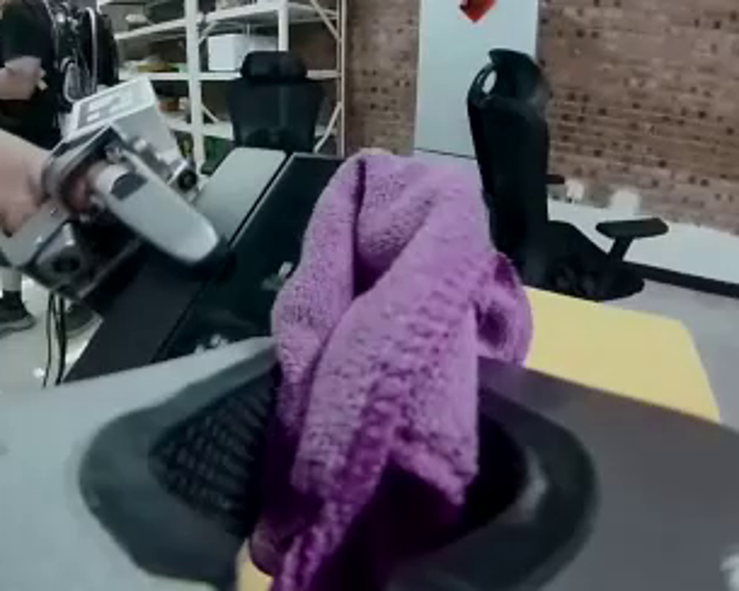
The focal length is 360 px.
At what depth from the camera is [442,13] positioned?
115.8cm

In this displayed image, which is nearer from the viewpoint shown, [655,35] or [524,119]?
[524,119]

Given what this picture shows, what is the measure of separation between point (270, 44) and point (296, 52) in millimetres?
234

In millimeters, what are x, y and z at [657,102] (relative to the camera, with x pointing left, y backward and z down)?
(-1409, -1363, -799)

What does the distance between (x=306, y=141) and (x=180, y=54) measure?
2.23 metres

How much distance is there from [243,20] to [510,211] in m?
2.17

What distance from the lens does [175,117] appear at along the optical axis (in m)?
2.61

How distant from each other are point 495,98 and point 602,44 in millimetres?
1141

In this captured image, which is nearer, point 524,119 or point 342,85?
point 524,119

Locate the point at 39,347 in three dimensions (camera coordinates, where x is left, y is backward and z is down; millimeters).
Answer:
(1272, -1199, 299)

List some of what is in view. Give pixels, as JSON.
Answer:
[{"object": "purple cloth", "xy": [391, 333]}]

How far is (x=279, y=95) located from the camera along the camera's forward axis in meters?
1.51

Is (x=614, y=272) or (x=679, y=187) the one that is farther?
(x=679, y=187)

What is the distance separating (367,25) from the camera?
5.916ft

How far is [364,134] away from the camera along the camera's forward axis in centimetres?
220.0

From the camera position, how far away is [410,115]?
78.60 inches

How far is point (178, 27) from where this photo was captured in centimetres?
199.2

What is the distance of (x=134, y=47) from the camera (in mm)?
2835
